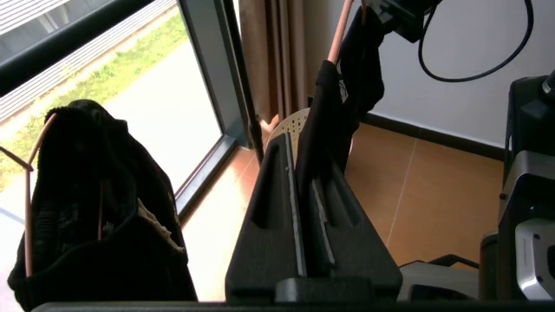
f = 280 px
Input: How far into the scene is the surface at [285, 13], counting from the camera? Tell me briefly.
Output: The surface at [285, 13] has a depth from the camera of 120 cm.
Input: How far into the scene is the surface at [380, 173], counting from the camera? Tell me briefly.
Output: The surface at [380, 173] has a depth from the camera of 148 cm.
Input: How far into the scene is the surface at [460, 246], counting from the camera? Tell me briefly.
Output: The surface at [460, 246] has a depth from the camera of 122 cm.
Input: How far into the scene is the surface at [49, 211], counting from the camera? Tell me briefly.
Output: The surface at [49, 211] has a depth from the camera of 33 cm.
Input: How far into the scene is the surface at [490, 164], counting from the camera? Tell me briefly.
Output: The surface at [490, 164] has a depth from the camera of 147 cm.
